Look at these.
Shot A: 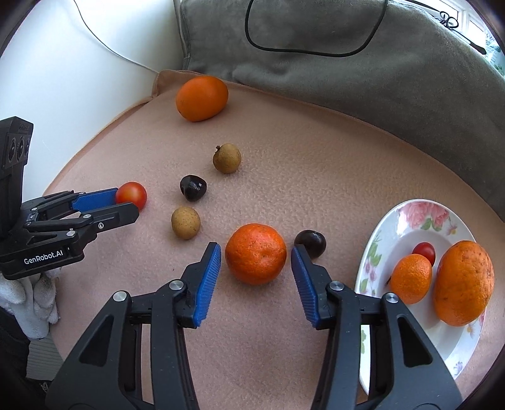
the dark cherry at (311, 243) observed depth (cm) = 12.8
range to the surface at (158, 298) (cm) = 6.5
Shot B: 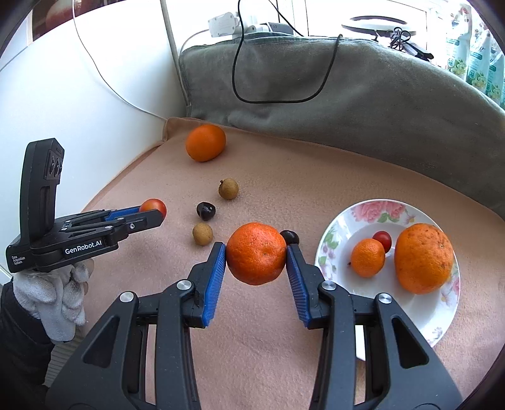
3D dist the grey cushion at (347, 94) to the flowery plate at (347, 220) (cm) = 17.1
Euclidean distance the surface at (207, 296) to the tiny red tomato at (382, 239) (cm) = 17.9
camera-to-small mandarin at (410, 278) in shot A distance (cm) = 9.1
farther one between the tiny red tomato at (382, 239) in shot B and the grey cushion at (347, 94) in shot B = grey cushion
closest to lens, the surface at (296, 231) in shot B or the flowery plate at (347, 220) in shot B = flowery plate at (347, 220) in shot B
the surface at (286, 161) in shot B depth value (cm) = 30.6
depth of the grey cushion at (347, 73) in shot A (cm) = 16.8
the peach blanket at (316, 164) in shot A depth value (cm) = 19.1
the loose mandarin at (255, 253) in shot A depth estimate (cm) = 11.3
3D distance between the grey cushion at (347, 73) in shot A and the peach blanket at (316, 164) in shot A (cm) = 11.8
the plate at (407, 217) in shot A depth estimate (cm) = 12.3
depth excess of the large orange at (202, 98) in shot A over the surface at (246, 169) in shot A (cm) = 3.0
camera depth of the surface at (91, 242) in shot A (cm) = 14.7
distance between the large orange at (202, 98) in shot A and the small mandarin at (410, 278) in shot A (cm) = 28.3
